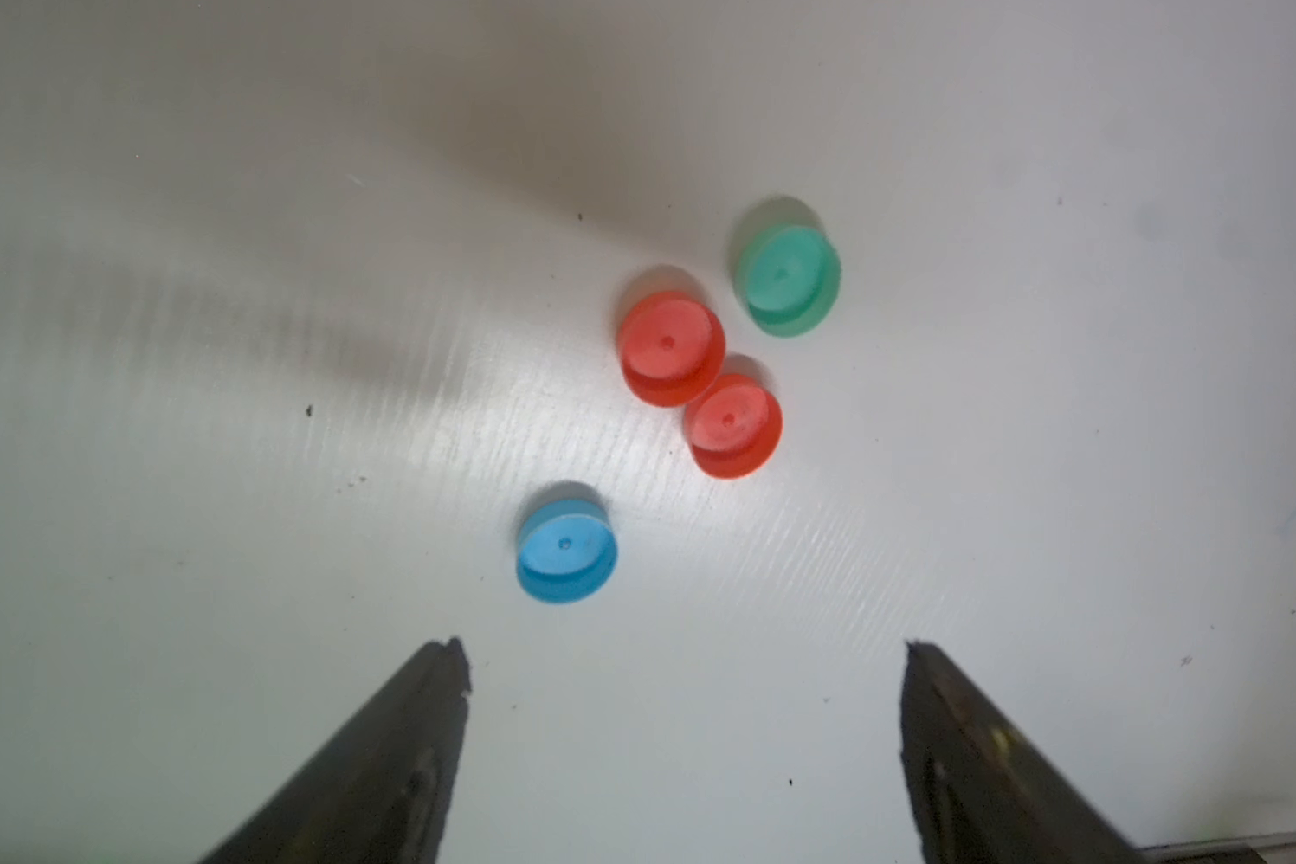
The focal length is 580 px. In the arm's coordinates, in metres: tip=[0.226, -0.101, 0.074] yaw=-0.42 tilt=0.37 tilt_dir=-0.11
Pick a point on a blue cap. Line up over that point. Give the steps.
Blue cap: at (566, 552)
Going straight down, the gripper lands at: (595, 467)
Gap right in the picture ≈ -0.009 m
Gap up in the picture ≈ -0.022 m
Picture right, in the arm's axes = (cos(yaw), sin(yaw)) = (cos(-0.42), sin(-0.42)) = (0.913, -0.408)
Picture up, in the arm's axes = (-sin(yaw), cos(yaw)) = (0.408, 0.913)
Move = gap right × picture right + gap up × picture up = -0.009 × (0.913, -0.408) + (-0.022) × (0.408, 0.913) = (-0.017, -0.016) m
Goal = tip + move = (0.226, -0.101) + (-0.017, -0.016) = (0.209, -0.117) m
Length of the move = √((-0.017)² + (-0.016)²) = 0.023 m
Lined up before the move (within 0.02 m)? 0.023 ≥ 0.02, so no
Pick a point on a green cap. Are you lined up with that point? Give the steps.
Green cap: at (788, 278)
Going straight down, the gripper lands at: (595, 467)
Gap right in the picture ≈ 0.052 m
Gap up in the picture ≈ 0.044 m
Picture right, in the arm's axes = (cos(yaw), sin(yaw)) = (cos(-0.42), sin(-0.42)) = (0.913, -0.408)
Picture up, in the arm's axes = (-sin(yaw), cos(yaw)) = (0.408, 0.913)
Move = gap right × picture right + gap up × picture up = 0.052 × (0.913, -0.408) + 0.044 × (0.408, 0.913) = (0.065, 0.019) m
Goal = tip + move = (0.226, -0.101) + (0.065, 0.019) = (0.291, -0.082) m
Length of the move = √(0.065² + 0.019²) = 0.068 m
Lined up (within 0.02 m)? 0.068 ≥ 0.02, so no
